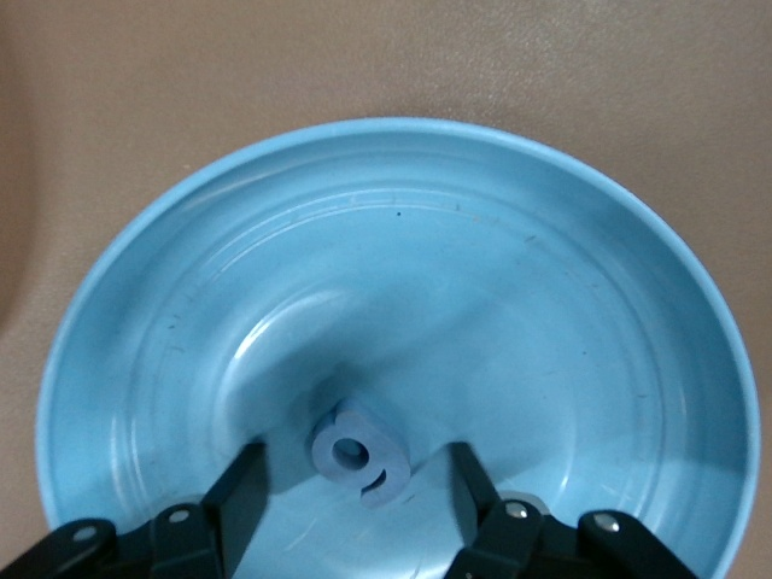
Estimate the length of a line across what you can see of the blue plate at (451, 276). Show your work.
Physical size ≈ 18.6 cm
Edge pixels: (52, 350), (744, 346)
Size in pixels = √((744 - 52)² + (350 - 346)²) = 692 px
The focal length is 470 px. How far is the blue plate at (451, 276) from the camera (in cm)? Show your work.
Depth = focal length × physical size / size in pixels = 470 × 18.6 / 692 = 12.6 cm
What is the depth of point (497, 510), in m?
0.110
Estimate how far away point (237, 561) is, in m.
0.123
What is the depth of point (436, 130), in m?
0.110
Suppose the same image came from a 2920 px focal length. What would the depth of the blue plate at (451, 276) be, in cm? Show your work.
Depth = focal length × physical size / size in pixels = 2920 × 18.6 / 692 = 78.5 cm
